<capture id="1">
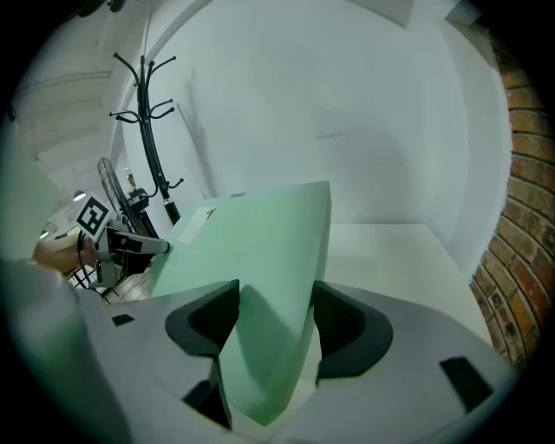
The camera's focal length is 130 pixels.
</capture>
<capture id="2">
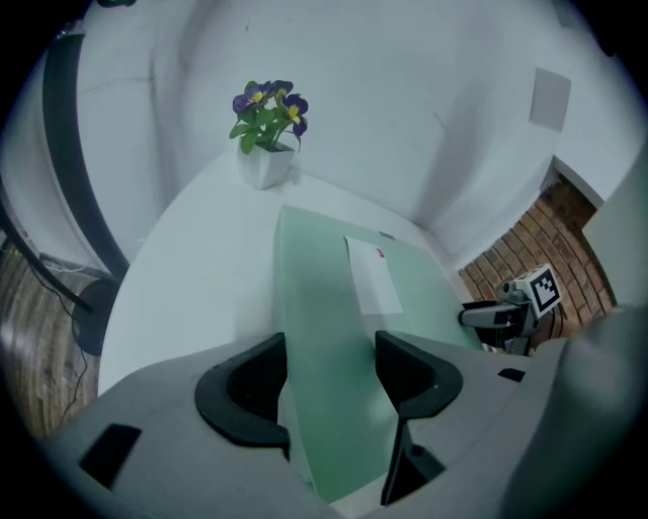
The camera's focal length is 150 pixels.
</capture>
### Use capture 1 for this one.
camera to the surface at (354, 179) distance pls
Its depth is about 38.6 centimetres.

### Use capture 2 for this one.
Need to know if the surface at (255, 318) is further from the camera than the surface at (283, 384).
Yes.

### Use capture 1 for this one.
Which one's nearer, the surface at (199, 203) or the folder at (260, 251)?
The folder at (260, 251), it seems.

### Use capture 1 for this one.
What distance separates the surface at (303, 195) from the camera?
I'd estimate 13.3 centimetres.

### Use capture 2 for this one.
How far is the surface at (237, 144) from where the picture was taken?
Its depth is about 25.2 centimetres.

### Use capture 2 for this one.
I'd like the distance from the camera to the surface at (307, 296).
Depth: 9.9 centimetres.

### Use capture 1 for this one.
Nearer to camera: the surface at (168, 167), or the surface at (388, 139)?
The surface at (388, 139) sits closer.

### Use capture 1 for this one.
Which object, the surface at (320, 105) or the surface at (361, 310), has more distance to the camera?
It's the surface at (320, 105).

